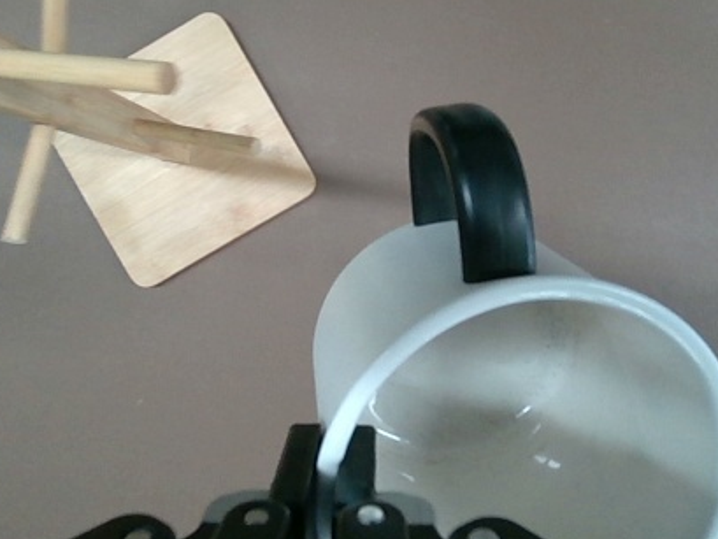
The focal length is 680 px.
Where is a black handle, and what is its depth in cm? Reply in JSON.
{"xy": [466, 169], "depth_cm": 14.2}
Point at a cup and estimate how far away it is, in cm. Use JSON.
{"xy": [532, 394], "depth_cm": 21.3}
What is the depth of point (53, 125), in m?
0.306
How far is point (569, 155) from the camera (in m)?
0.529
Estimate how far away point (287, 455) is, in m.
0.145
